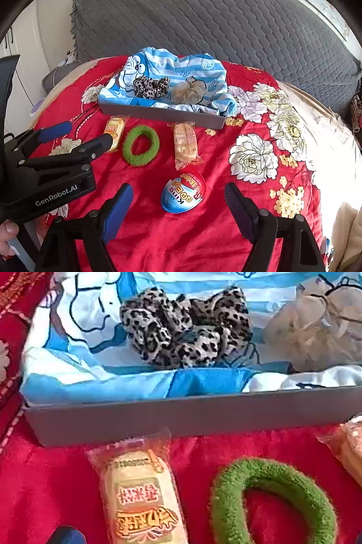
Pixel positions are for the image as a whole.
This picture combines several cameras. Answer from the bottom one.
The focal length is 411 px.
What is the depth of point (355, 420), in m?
0.270
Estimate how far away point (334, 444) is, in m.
0.254
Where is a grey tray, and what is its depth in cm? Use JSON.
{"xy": [231, 418], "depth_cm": 26.7}
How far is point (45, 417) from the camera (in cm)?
24.2
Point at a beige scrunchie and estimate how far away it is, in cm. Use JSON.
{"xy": [327, 329], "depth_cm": 27.9}
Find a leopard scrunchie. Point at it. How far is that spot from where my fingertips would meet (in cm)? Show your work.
Where the fingertips would meet: at (224, 528), depth ~ 13.1 cm
Leopard scrunchie: at (188, 329), depth ~ 30.8 cm
Forward = object depth - fingertip depth = 30.8 - 13.1 = 17.7 cm
Right of the fingertips ~ -2.8 cm
Down from the fingertips ~ -10.5 cm
Straight-line distance = sqrt(forward**2 + right**2 + down**2) = sqrt(17.7**2 + (-2.8)**2 + (-10.5)**2) = 20.8 cm
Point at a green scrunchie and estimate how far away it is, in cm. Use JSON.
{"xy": [272, 526], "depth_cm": 22.8}
